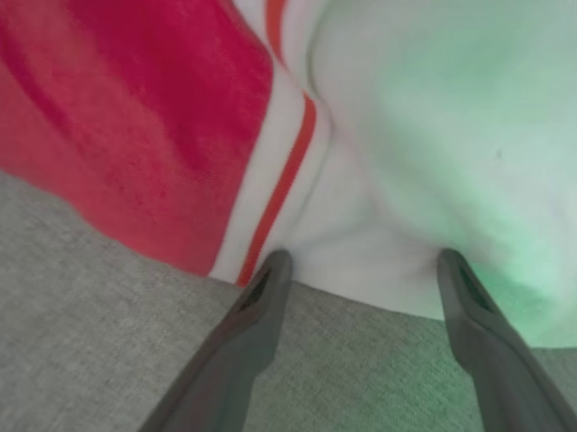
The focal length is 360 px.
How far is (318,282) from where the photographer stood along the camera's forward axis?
0.105m

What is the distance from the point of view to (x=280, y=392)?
115 millimetres

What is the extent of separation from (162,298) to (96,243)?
23 millimetres

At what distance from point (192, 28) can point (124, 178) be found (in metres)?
0.043

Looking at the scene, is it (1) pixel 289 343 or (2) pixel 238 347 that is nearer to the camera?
(2) pixel 238 347

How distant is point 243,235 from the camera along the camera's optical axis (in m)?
0.105

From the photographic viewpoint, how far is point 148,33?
0.097 meters

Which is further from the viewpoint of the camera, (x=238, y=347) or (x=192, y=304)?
(x=192, y=304)

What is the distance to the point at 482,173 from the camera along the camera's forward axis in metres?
0.090

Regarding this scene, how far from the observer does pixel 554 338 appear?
3.79 inches

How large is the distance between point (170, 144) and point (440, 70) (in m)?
0.074

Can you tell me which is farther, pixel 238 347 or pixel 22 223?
pixel 22 223

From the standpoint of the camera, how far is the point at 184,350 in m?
0.114

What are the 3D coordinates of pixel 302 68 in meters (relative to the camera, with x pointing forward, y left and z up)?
(0.095, -0.004, 0.039)

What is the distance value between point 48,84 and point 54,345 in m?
0.071

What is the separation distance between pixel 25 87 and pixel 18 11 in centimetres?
1.9

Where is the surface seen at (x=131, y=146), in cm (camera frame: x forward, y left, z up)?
(10.2, 4.0, 1.8)

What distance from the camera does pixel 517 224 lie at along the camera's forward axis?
8.9 centimetres

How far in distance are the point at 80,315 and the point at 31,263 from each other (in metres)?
0.019

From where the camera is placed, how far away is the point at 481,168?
0.296 ft

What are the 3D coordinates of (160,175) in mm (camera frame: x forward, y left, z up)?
(103, 34, 11)
